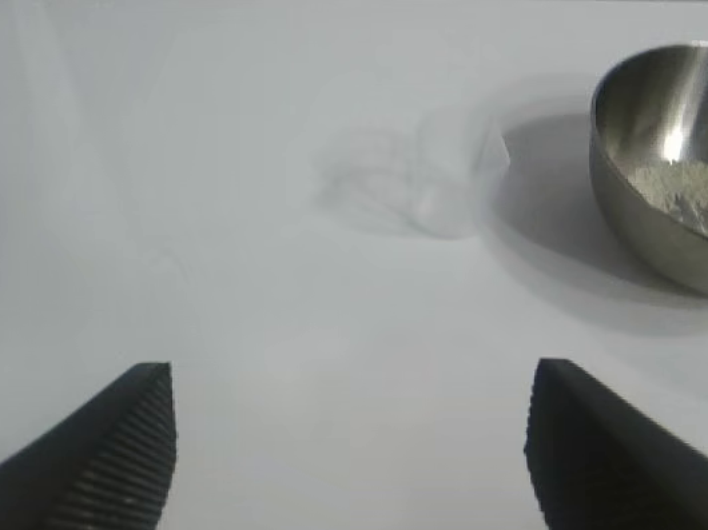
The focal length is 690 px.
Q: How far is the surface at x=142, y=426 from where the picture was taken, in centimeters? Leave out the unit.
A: 10.7
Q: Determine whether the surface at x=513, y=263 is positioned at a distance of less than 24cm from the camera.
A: No
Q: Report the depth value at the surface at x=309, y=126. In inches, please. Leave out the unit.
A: 21.7
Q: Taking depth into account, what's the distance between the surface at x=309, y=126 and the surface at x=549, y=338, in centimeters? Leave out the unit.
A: 25.2
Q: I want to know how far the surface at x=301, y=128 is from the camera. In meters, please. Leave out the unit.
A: 0.549
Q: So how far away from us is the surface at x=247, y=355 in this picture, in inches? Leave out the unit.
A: 16.7
